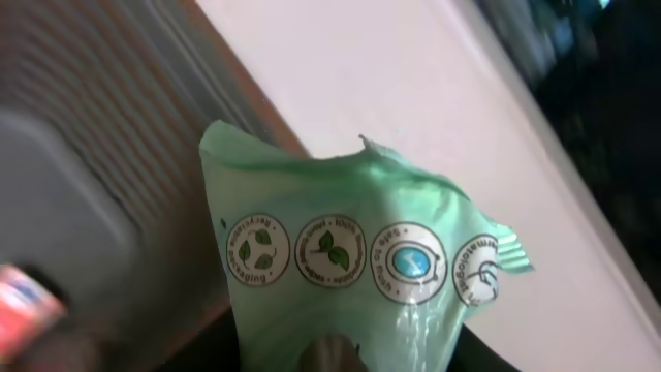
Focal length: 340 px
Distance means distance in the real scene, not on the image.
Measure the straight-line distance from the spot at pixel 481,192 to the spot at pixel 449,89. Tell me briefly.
approx 17.7 centimetres

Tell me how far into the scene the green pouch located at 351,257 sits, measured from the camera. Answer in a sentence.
It's 6.8 centimetres away.

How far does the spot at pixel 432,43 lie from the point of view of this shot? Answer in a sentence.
That's 47.2 centimetres.

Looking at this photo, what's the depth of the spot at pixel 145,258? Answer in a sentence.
I'd say 38.1 centimetres.

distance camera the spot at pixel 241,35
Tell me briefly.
Somewhere near 60.4 centimetres.

